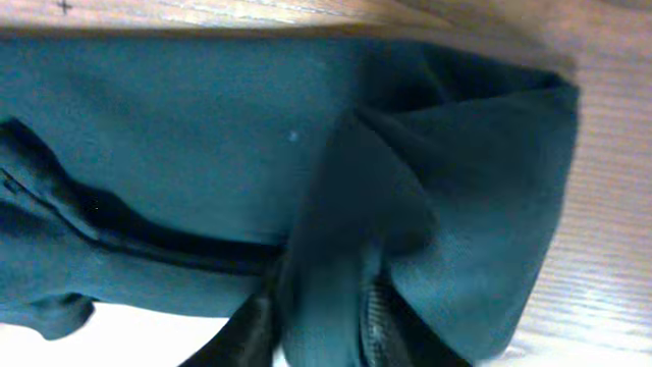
In the pointing direction, the distance still to close between the jaws and the plain black garment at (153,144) is 0.076 m.
Relative to where the gripper currently aims, the plain black garment lies 0.080 m to the left and 0.023 m up.
